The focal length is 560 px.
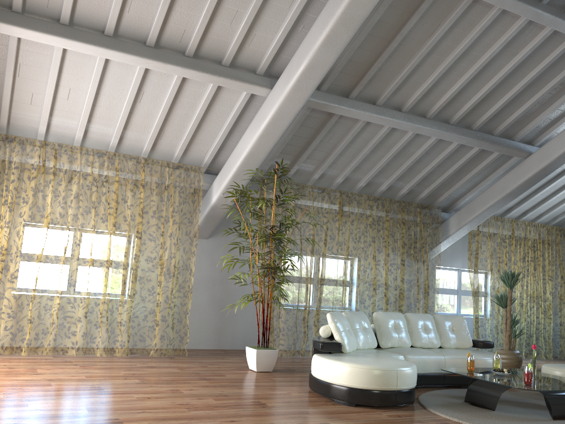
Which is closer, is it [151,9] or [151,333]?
[151,9]

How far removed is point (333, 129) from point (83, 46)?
3436 millimetres

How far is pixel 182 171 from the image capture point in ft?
44.1

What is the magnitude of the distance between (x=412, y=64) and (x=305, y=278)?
7407 millimetres

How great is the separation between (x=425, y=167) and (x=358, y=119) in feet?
6.00

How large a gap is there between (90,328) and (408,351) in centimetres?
894

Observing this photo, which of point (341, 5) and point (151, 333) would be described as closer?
point (341, 5)

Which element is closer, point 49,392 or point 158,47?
point 49,392

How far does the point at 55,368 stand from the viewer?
583 centimetres

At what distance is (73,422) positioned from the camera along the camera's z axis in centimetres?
379

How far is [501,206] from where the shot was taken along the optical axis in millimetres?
9018

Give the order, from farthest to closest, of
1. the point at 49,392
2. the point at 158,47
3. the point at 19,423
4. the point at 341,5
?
the point at 158,47 → the point at 341,5 → the point at 49,392 → the point at 19,423

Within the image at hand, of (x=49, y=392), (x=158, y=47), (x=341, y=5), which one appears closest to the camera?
(x=49, y=392)

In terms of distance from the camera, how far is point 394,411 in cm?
486

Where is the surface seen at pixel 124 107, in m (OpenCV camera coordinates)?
(-1.87, -1.24, 6.61)

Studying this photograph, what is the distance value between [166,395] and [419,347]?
3.45 m

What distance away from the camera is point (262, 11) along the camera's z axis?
19.0ft

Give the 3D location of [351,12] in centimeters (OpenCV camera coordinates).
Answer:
(65, -188, 524)

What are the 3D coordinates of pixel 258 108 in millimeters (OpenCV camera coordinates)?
(-306, -1305, 7054)

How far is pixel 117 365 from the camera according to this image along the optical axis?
631 centimetres

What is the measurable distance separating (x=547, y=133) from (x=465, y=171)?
132cm

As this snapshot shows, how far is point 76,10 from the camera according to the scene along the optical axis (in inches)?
215

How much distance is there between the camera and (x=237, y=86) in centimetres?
630
